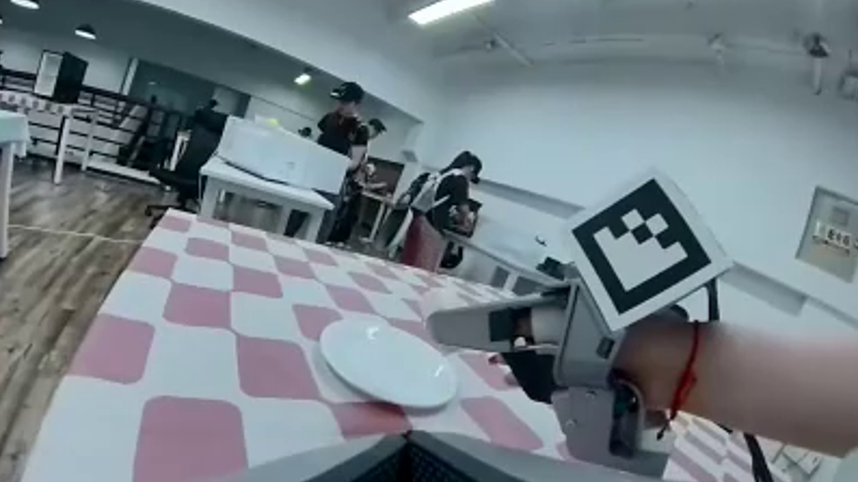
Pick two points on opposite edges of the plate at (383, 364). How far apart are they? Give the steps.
True size ≈ 14.8 cm
Edges: (323, 335), (454, 396)
Size in pixels = √((454 − 323)² + (396 − 335)²) = 145 px
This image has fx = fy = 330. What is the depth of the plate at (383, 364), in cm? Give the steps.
Depth = focal length × true size / size in pixels = 330 × 14.8 / 145 = 33.7 cm
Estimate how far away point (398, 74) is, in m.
4.419
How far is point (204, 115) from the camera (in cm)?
278.2
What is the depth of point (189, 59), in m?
3.901
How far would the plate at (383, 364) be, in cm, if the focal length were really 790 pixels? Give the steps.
Depth = focal length × true size / size in pixels = 790 × 14.8 / 145 = 80.6 cm
